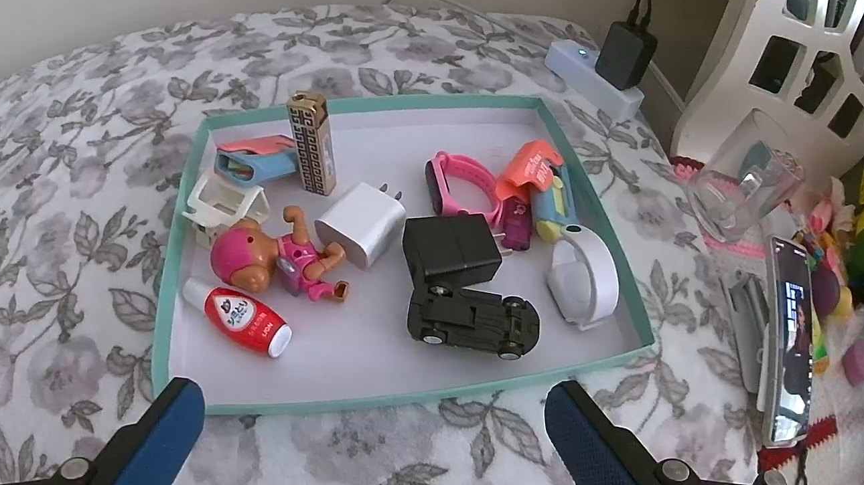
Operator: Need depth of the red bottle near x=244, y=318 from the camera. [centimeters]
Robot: That's 22.2 centimeters.
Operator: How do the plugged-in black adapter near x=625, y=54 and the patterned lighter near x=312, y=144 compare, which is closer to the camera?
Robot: Looks like the patterned lighter.
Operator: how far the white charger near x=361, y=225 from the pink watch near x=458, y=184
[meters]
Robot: It's about 0.094 meters.
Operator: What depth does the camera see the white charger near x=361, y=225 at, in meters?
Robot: 0.245 meters, roughly.
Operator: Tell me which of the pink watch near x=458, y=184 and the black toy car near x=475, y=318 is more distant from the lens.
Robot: The pink watch is farther.
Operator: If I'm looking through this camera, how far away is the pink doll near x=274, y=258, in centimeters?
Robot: It's roughly 23.6 centimeters from the lens.
